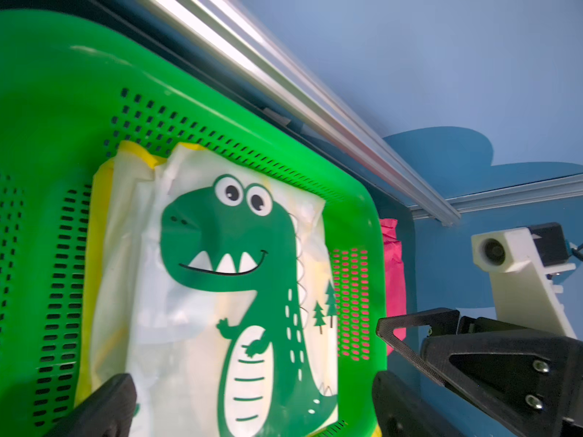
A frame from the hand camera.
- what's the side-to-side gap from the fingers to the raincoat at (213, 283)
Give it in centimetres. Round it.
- Maybe 3cm left.
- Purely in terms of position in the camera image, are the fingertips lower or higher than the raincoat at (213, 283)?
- The fingertips are lower in the camera image.
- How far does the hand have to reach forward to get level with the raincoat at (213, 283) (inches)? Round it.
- Roughly 3in ahead of the tips.
